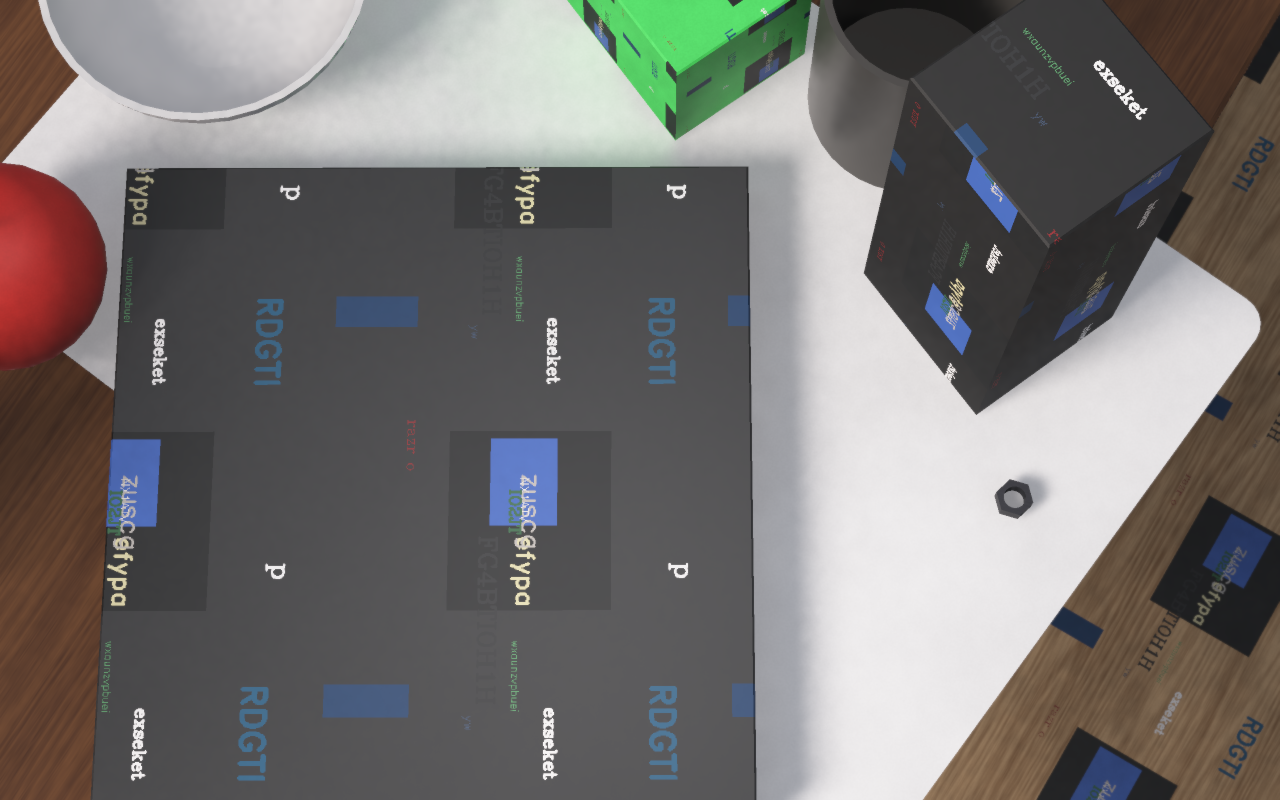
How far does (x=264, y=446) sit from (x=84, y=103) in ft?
0.573

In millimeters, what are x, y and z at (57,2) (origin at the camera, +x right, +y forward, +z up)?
(-232, 1032, 159)

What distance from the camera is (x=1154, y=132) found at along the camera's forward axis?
839 mm

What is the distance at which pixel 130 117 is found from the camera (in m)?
1.056

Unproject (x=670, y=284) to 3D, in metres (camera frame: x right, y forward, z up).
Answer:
(0.012, 1.010, 0.045)

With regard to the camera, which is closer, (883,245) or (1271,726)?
(883,245)

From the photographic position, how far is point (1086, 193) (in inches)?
32.79

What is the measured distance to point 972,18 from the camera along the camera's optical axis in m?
1.049

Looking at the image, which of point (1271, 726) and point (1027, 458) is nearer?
point (1027, 458)

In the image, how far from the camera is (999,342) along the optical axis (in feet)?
3.065

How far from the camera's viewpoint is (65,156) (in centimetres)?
105.2

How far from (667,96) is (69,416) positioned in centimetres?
26.8

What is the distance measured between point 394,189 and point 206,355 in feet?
0.324

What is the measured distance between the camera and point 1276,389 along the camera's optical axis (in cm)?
198.1

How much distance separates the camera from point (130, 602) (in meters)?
0.976

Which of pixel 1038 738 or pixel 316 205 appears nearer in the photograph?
pixel 316 205

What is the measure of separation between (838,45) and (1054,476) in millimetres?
192
